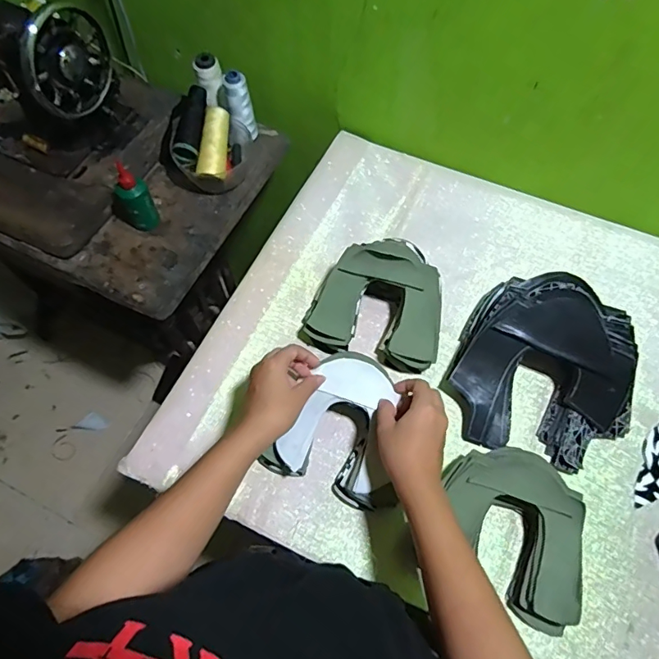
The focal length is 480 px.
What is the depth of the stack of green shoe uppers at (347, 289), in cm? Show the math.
Edge pixels: (303, 317), (441, 316)
Physical size ≈ 17.9 cm
Size in the image = √((441 − 303)² + (317 − 316)²) = 138 px
Distance from the camera = focal length × physical size ÷ size in the image = 480 × 17.9 ÷ 138 = 62.3 cm
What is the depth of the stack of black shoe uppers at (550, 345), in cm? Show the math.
Edge pixels: (563, 271), (563, 473)
Physical size ≈ 24.0 cm
Size in the image = 473 − 271 = 202 px
Distance from the camera = focal length × physical size ÷ size in the image = 480 × 24.0 ÷ 202 = 57.0 cm
